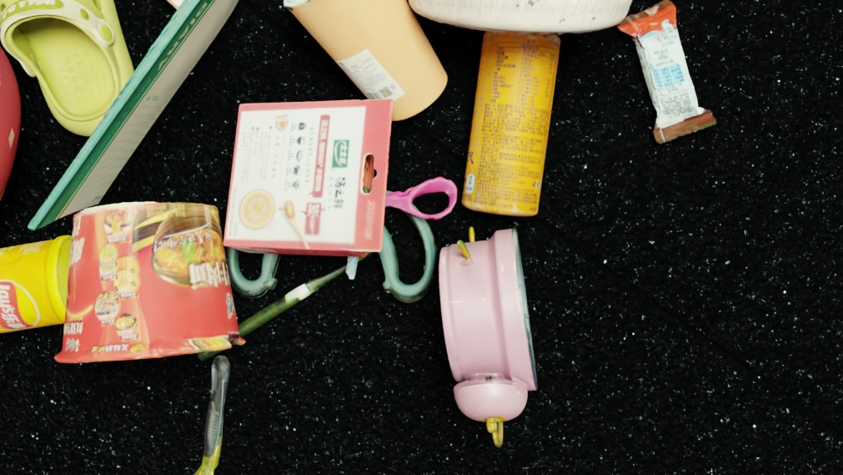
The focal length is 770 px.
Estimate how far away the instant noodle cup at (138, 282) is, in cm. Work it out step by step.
Edge pixels: (62, 340), (243, 340)
Real span across the view ≈ 13.7 cm
Span in pixels = 243 − 62 = 181 px
Depth = focal length × real span / span in pixels = 770 × 13.7 / 181 = 58.3 cm
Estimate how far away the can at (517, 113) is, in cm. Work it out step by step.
Edge pixels: (523, 33), (498, 214)
Real span across the view ≈ 14.0 cm
Span in pixels = √((523 − 498)² + (214 − 33)²) = 183 px
Depth = focal length × real span / span in pixels = 770 × 14.0 / 183 = 58.9 cm
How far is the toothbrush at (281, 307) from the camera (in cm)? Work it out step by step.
Edge pixels: (198, 358), (344, 265)
Real span across the view ≈ 14.1 cm
Span in pixels = √((344 − 198)² + (358 − 265)²) = 173 px
Depth = focal length × real span / span in pixels = 770 × 14.1 / 173 = 62.8 cm
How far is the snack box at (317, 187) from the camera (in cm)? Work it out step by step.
Edge pixels: (230, 177), (388, 177)
Real span across the view ≈ 11.8 cm
Span in pixels = 388 − 230 = 158 px
Depth = focal length × real span / span in pixels = 770 × 11.8 / 158 = 57.5 cm
